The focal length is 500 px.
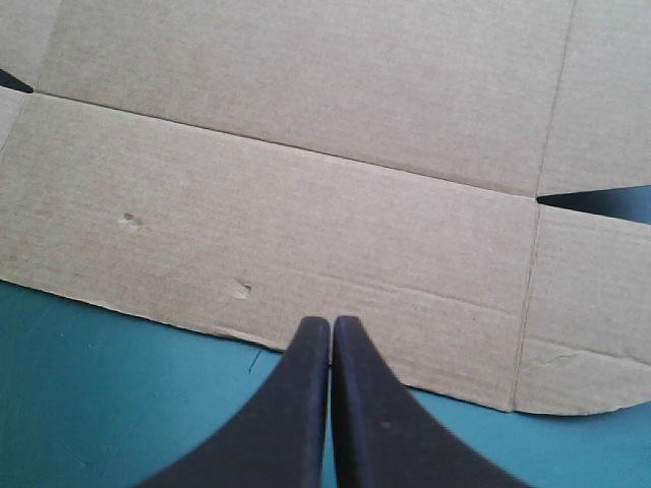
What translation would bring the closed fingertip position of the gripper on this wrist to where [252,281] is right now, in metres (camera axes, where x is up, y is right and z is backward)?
(0.003, -0.035, -0.114)

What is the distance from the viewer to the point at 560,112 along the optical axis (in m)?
0.277

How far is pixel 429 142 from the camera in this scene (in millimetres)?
269

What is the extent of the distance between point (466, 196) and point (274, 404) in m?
0.199

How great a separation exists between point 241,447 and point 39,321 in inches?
7.97

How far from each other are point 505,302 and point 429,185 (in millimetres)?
68

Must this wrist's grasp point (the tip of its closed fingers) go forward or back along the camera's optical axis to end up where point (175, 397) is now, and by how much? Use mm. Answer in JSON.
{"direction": "forward", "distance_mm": 94}

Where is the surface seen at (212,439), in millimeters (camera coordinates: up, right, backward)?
(-30, -16, -70)

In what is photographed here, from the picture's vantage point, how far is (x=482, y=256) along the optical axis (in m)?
0.243

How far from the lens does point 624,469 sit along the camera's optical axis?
0.204 m

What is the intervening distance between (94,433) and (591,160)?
0.269m

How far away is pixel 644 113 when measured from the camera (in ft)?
0.904

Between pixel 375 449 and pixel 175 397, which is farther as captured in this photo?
pixel 175 397

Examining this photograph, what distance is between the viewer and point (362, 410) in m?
0.079

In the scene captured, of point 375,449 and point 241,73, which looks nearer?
point 375,449

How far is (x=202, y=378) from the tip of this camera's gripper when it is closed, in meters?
0.117

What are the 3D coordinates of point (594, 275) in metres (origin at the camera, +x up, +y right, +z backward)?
(-0.026, 0.128, -0.240)

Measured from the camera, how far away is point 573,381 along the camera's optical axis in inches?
8.62

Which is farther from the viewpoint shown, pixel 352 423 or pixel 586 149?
pixel 586 149

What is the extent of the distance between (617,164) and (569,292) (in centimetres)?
7.8

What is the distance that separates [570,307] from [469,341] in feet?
0.166

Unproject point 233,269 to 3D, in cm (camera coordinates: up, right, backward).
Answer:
(-2.4, -4.3, -23.9)

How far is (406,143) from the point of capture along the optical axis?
0.881 feet

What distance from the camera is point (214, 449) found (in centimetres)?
6.7

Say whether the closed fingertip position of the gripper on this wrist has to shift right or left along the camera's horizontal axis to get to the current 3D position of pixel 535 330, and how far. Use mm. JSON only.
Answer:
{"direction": "right", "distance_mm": 94}
